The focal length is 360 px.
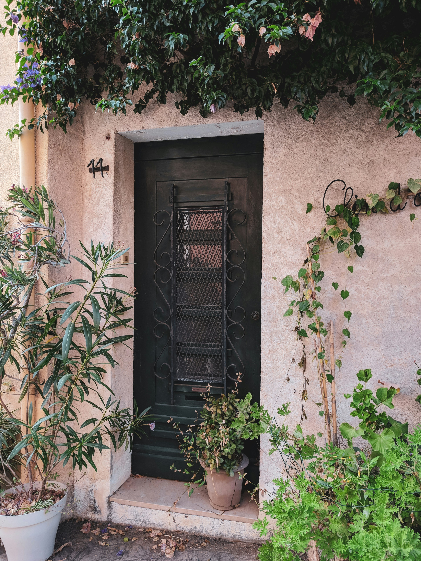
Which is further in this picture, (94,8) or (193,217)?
(193,217)

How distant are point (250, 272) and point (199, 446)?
1.27 metres

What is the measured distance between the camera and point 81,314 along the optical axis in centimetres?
199

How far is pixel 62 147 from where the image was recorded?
8.50ft

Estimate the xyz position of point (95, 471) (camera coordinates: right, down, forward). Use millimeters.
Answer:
(-795, 1329, 2490)

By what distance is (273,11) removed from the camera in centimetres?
174

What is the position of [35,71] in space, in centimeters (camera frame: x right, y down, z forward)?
(-115, -137, 235)

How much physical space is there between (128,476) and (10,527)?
3.02 feet

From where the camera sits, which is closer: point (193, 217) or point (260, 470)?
point (260, 470)

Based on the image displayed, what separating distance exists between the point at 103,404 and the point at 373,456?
161 centimetres

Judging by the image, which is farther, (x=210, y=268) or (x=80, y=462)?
(x=210, y=268)

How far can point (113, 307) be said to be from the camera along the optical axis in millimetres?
2420

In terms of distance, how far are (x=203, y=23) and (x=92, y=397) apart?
7.98 feet

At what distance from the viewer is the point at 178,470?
2.75m

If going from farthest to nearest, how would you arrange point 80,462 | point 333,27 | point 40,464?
1. point 40,464
2. point 80,462
3. point 333,27

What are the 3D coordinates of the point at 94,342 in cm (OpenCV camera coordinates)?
(-71, 38, 219)

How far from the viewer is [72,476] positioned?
2625mm

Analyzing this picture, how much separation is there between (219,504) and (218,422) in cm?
55

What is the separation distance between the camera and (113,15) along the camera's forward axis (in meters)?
2.25

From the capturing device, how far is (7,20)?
241cm

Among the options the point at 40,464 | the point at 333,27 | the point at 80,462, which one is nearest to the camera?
the point at 333,27

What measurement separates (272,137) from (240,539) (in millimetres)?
2623

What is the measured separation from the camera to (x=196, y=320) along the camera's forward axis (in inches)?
108
